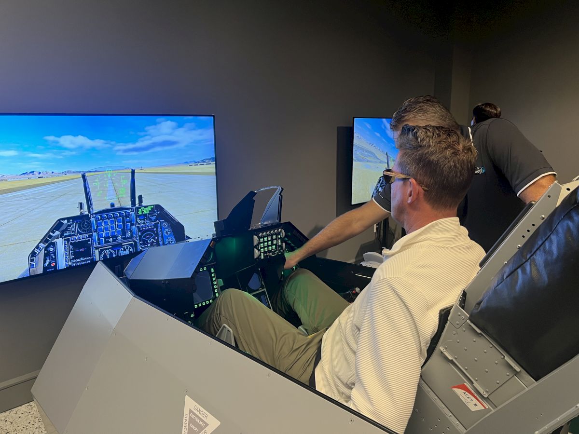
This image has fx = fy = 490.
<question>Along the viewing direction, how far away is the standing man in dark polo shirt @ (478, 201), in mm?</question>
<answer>2088 millimetres</answer>
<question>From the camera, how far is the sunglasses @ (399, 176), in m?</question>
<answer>1.479 metres</answer>
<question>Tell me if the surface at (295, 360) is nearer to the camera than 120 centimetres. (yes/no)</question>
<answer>No</answer>
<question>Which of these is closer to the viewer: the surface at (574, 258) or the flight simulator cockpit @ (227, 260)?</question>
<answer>The surface at (574, 258)</answer>
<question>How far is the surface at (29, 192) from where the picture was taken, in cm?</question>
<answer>190.6 centimetres</answer>
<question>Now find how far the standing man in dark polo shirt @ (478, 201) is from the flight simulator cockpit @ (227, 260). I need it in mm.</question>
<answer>1096 millimetres</answer>
